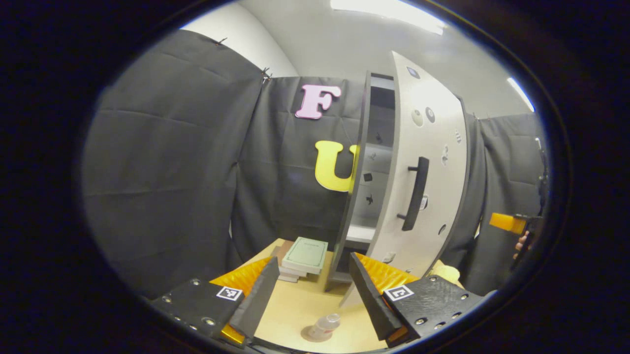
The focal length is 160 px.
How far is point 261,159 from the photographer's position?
3.282 feet

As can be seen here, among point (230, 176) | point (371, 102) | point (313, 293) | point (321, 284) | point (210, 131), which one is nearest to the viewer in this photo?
point (313, 293)

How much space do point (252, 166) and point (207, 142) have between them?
35.7 cm

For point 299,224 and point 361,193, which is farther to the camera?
point 299,224

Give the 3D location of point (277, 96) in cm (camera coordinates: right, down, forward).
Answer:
(-27.8, -73.4, 104.2)

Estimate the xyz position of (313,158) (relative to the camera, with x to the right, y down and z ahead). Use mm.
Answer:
(-2, -151, 975)

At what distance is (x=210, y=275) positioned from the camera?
73.4 cm

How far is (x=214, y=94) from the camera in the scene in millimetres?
709

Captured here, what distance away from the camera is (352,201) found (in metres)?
0.46

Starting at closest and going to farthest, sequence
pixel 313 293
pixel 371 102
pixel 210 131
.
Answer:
pixel 313 293
pixel 371 102
pixel 210 131

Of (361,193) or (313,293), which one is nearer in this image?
(313,293)

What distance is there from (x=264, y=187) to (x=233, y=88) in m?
0.84

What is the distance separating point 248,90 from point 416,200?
127.8 centimetres

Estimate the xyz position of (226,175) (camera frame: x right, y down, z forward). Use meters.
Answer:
(-0.564, -0.033, 0.903)

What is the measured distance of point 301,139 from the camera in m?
1.00

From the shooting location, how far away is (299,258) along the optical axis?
0.63 m

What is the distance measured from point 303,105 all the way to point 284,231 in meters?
1.01

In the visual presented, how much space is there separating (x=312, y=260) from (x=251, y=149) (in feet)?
2.84

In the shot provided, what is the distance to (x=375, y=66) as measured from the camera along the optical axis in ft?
5.45

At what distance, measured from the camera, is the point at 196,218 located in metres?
0.71

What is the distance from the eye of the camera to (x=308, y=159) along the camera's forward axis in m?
0.98

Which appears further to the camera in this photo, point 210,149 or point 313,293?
point 210,149

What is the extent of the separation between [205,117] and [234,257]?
1.12m
